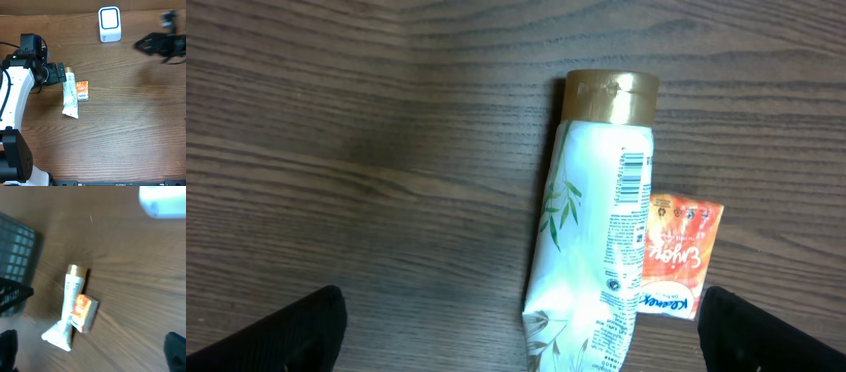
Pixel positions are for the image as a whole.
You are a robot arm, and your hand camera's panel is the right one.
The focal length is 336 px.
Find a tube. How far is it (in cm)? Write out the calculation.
Position in the image: (593, 248)
Opposite edges: (541, 214), (646, 233)
Apparent size = √((646 - 541)² + (233 - 214)²) = 107 px
Actual size ≈ 5.8 cm
Distance from the camera = focal length · actual size / apparent size = 336 · 5.8 / 107 = 18.2 cm
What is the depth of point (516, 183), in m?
0.21
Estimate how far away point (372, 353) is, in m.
0.22
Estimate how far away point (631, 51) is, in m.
0.20
